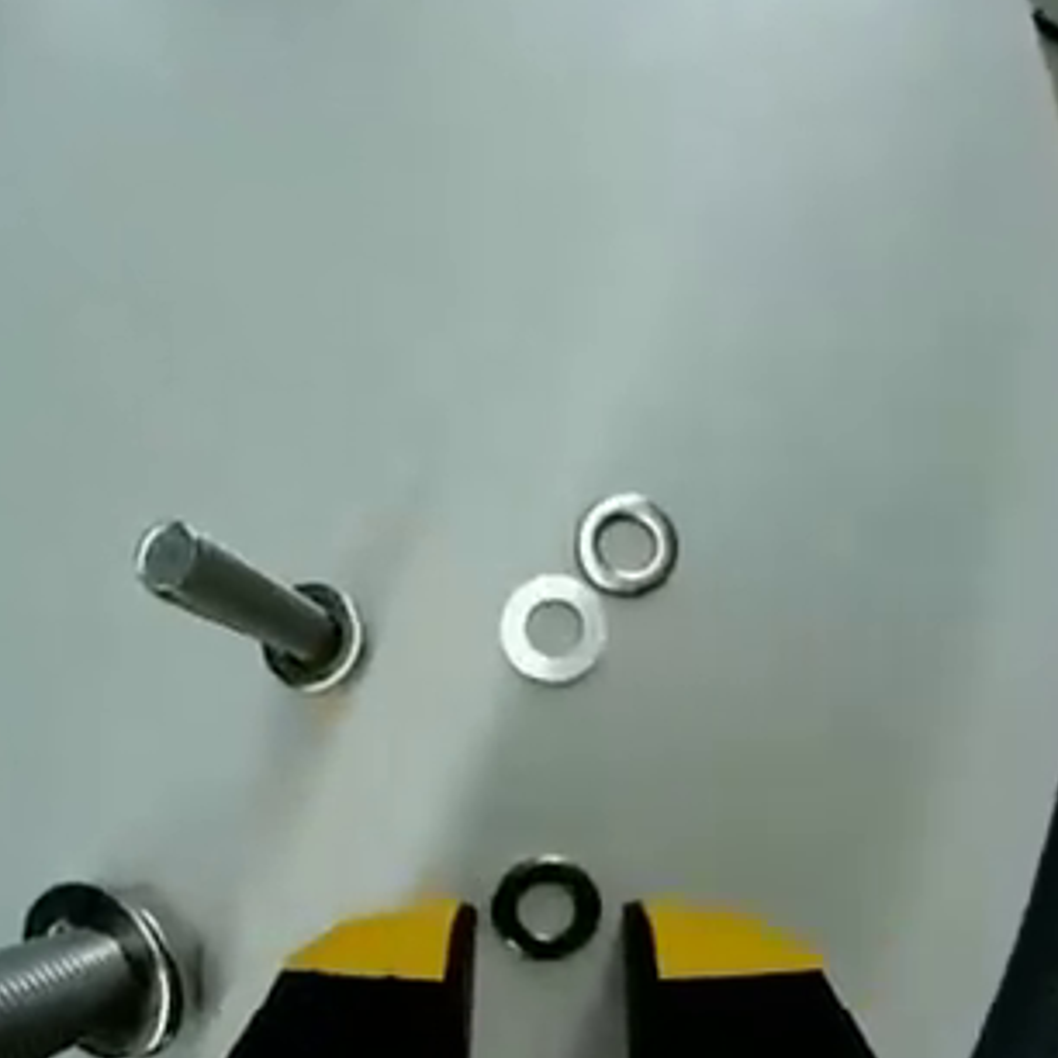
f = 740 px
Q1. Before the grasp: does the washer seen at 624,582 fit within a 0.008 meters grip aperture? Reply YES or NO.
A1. NO

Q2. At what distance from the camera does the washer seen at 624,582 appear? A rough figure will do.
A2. 14 centimeters

